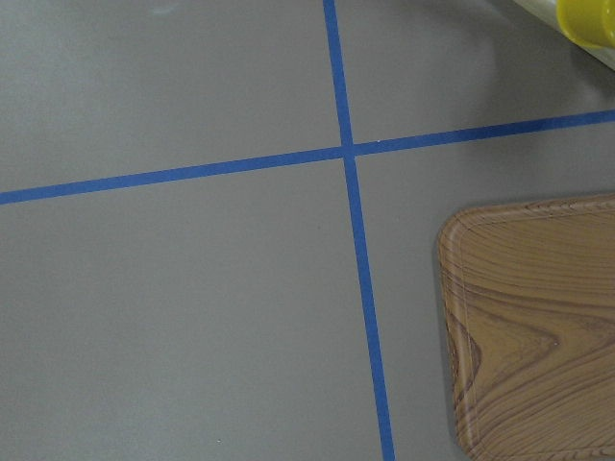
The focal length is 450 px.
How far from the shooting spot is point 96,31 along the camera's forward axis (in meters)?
0.38

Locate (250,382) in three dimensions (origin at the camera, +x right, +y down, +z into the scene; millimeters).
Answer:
(-49, 129, 382)

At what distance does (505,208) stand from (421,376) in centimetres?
15.8

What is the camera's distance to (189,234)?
381mm

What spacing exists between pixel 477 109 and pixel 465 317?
17.4 cm

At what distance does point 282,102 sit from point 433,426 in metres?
0.31

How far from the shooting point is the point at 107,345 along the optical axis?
15.08 inches

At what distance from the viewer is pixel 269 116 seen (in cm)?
38.0

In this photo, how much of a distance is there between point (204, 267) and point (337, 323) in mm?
124

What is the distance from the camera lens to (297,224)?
0.38 metres

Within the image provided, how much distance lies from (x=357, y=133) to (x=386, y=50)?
0.246 feet

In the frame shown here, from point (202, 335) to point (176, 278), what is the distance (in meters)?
0.05

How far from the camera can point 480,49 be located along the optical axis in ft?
1.24

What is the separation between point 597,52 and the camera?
36.7cm

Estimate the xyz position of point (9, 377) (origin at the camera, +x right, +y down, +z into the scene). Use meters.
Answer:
(-0.259, 0.126, 0.384)

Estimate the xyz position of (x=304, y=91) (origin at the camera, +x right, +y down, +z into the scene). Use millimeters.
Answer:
(-3, -120, 379)

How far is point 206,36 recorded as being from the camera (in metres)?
0.38

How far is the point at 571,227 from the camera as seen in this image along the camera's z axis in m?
0.36
